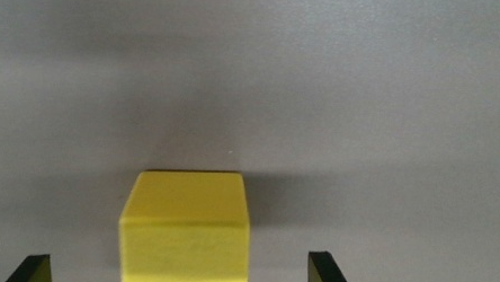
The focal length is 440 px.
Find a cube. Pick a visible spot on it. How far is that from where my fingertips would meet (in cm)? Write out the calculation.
Where the fingertips would meet: pixel (180, 261), depth ≈ 16.4 cm
Cube: pixel (184, 249), depth ≈ 16.8 cm
Ahead = object depth - fingertip depth = 16.8 - 16.4 = 0.4 cm
Right of the fingertips ≈ 0.1 cm
Down from the fingertips ≈ -0.3 cm
Distance = sqrt(ahead^2 + right^2 + down^2) = sqrt(0.4^2 + 0.1^2 + (-0.3)^2) = 0.5 cm
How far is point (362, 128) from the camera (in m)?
0.206
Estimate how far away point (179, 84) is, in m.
0.204
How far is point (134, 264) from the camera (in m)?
0.170
